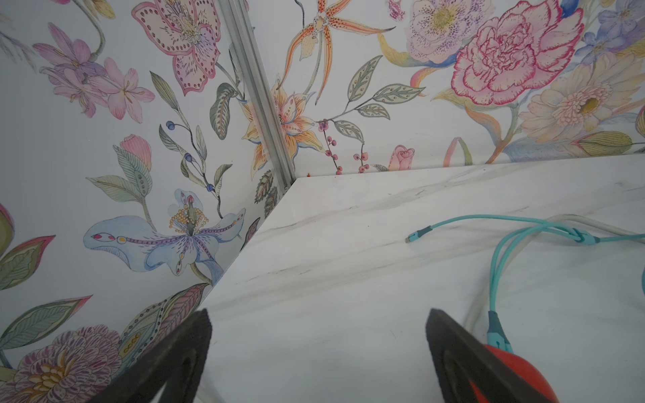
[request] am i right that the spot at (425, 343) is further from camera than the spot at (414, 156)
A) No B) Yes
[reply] A
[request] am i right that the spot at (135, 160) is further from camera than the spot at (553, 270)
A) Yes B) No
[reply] A
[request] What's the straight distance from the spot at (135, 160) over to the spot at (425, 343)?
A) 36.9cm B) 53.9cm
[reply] A
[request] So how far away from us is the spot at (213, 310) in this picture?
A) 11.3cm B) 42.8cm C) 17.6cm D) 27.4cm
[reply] D
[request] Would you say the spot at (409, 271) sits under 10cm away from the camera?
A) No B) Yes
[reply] A
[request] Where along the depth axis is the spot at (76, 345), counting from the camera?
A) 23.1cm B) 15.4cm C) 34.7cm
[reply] A
